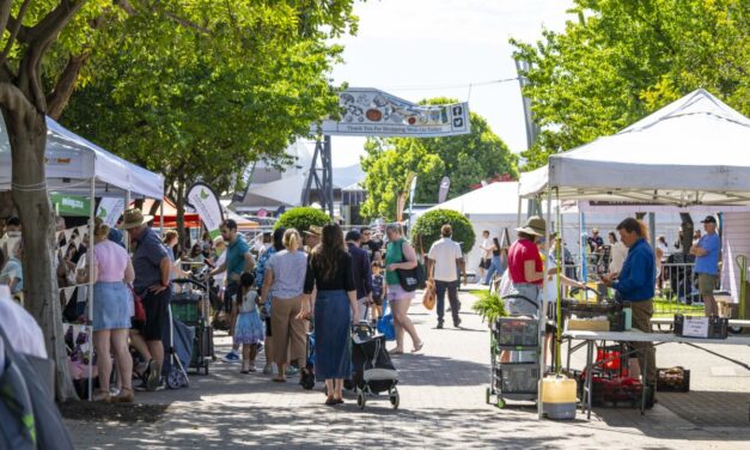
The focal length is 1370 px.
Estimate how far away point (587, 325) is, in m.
12.758
